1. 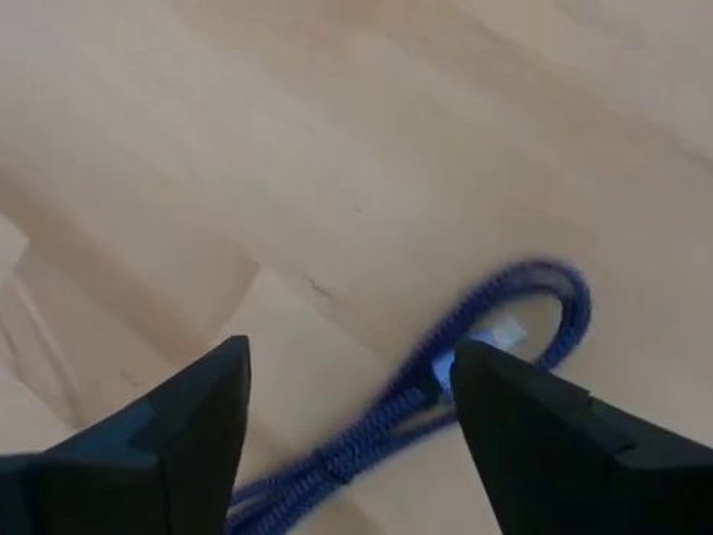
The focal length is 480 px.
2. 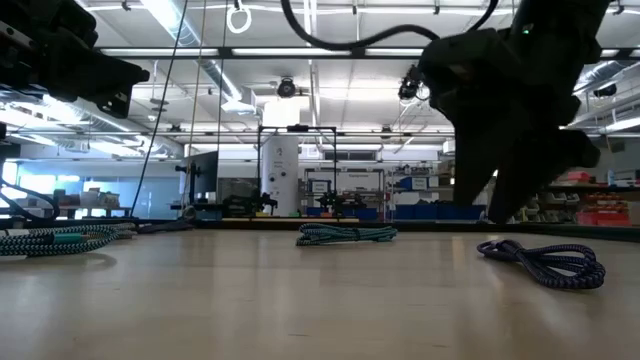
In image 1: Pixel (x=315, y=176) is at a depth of 0.144 metres.
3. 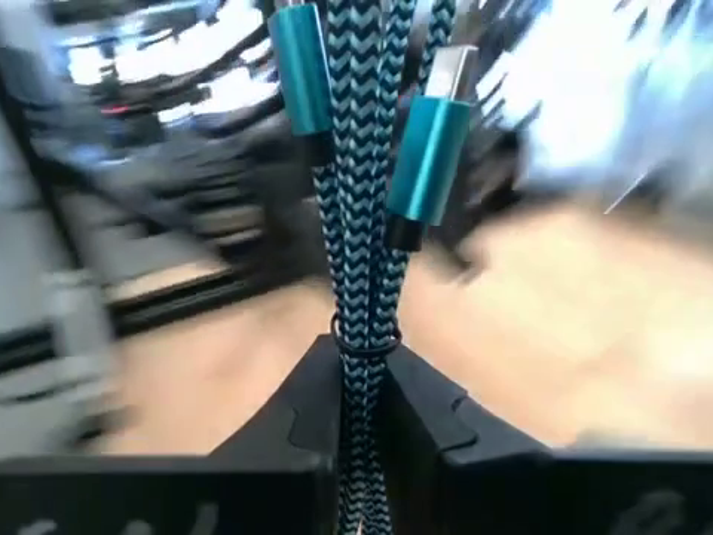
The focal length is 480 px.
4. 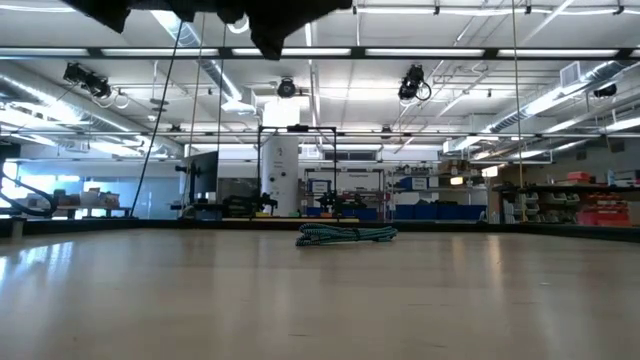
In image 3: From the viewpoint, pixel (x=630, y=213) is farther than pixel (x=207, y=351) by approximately 0.198 metres.
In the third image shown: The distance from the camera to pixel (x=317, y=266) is 0.657 metres.
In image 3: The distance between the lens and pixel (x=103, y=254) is 0.551 metres.
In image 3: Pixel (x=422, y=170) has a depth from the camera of 0.083 metres.
